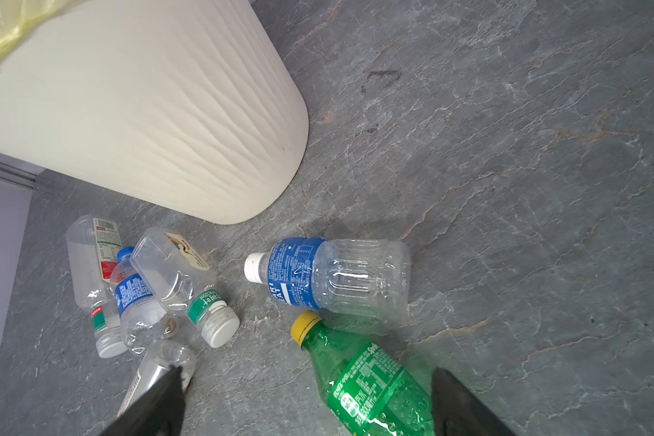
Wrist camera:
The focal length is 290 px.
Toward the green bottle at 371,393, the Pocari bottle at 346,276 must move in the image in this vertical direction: down.
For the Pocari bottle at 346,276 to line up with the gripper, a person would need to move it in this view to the left.
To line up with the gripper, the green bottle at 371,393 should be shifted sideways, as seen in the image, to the left.
